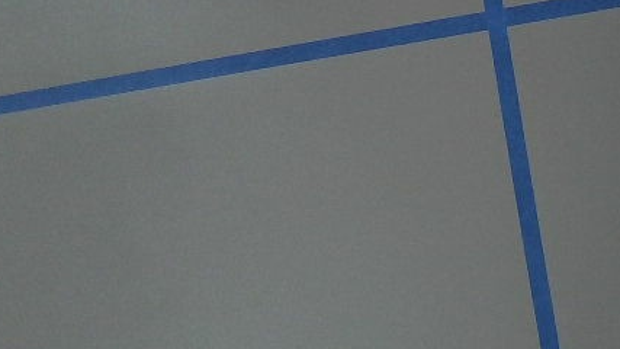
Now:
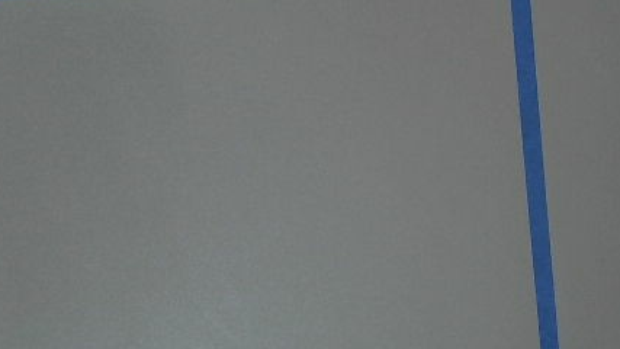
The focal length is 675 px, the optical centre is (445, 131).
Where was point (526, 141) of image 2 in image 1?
[522, 215]
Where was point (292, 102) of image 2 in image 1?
[295, 191]
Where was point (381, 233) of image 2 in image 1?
[386, 314]
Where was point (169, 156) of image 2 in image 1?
[179, 250]
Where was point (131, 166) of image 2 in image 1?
[143, 262]
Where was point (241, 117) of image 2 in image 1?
[247, 208]
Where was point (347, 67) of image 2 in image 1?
[346, 154]
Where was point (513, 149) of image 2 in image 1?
[510, 223]
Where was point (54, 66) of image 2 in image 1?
[70, 170]
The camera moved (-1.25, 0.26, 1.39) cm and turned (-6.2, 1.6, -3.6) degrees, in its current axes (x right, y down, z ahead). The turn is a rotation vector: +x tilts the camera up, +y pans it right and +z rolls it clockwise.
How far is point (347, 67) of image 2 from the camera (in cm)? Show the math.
Same point in image 1: (346, 154)
Lens distortion: small
Without the rotation = (346, 154) rotated by (6.2, -1.6, 3.6) degrees = (327, 74)
Shift in x = 327 - 347 = -20 px
Pixels from centre = 327 - 445 = -118 px
Depth = (focal length × move right - pixels from centre × move ahead) / shift = (675 × (-1.25) - (-118) × 1.39) / (-20) = (-843.75 - (-164.02)) / (-20) = -679.73 / (-20) = 34.0 cm
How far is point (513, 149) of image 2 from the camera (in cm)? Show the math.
Same point in image 1: (510, 223)
Lens distortion: small
Without the rotation = (510, 223) rotated by (6.2, -1.6, 3.6) degrees = (487, 153)
Shift in x = 487 - 513 = -26 px
Pixels from centre = 487 - 445 = 42 px
Depth = (focal length × move right - pixels from centre × move ahead) / shift = (675 × (-1.25) - 42 × 1.39) / (-26) = (-843.75 - 58.38) / (-26) = -902.13 / (-26) = 34.7 cm
